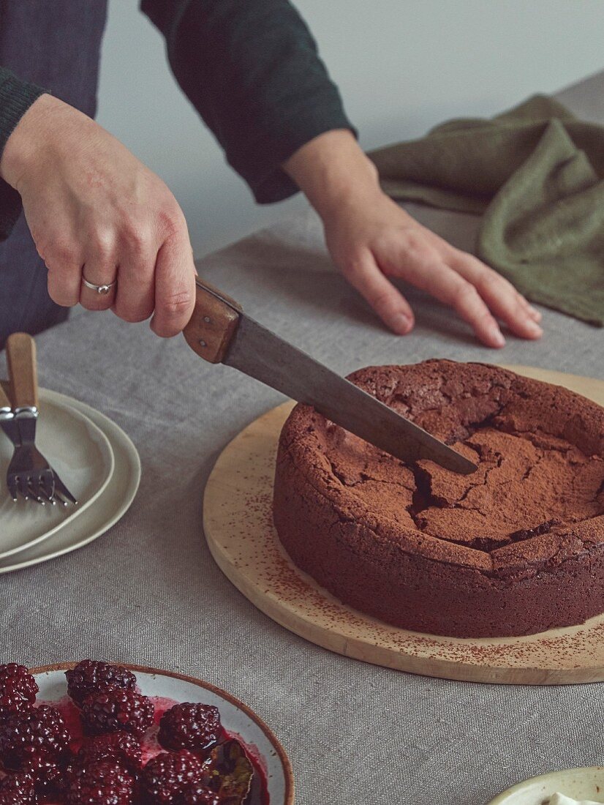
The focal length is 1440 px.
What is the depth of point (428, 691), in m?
0.826
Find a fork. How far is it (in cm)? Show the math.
Location: (25, 418)
Endpoints: (16, 332), (42, 505)
Apparent size = sqrt((42 - 16)^2 + (505 - 332)^2) = 175 px
True size: about 11.4 cm
Depth = focal length * true size / apparent size = 1440 * 11.4 / 175 = 93.8 cm
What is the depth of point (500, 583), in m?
0.837
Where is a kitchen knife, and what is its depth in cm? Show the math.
Location: (307, 380)
Endpoints: (194, 312), (466, 474)
Apparent size = sqrt((466 - 194)^2 + (474 - 312)^2) = 317 px
True size: about 20.2 cm
Depth = focal length * true size / apparent size = 1440 * 20.2 / 317 = 91.8 cm
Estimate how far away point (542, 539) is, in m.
0.847
